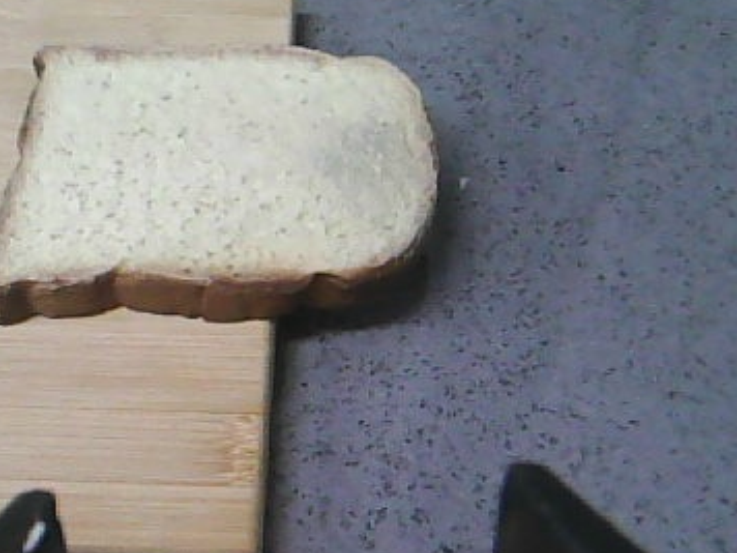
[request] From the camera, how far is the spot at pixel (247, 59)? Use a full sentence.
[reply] The camera is separated from the spot at pixel (247, 59) by 35.4 cm.
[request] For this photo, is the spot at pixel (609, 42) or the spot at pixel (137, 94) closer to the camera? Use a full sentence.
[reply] Looking at the spot at pixel (609, 42) and the spot at pixel (137, 94), the camera sits closer to the spot at pixel (137, 94).
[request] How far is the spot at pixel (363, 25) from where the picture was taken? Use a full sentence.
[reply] From where the picture was taken, the spot at pixel (363, 25) is about 42.2 cm away.
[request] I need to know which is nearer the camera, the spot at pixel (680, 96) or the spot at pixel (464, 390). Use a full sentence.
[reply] Between the spot at pixel (680, 96) and the spot at pixel (464, 390), the one more in the foreground is the spot at pixel (464, 390).
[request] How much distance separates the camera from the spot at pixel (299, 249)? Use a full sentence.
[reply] The estimated depth of the spot at pixel (299, 249) from the camera is 30.5 cm.
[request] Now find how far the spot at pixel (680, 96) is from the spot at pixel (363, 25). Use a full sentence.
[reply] The estimated distance from the spot at pixel (680, 96) to the spot at pixel (363, 25) is 12.6 cm.
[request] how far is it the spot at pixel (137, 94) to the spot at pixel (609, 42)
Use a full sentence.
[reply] The distance of the spot at pixel (137, 94) from the spot at pixel (609, 42) is about 19.3 cm.
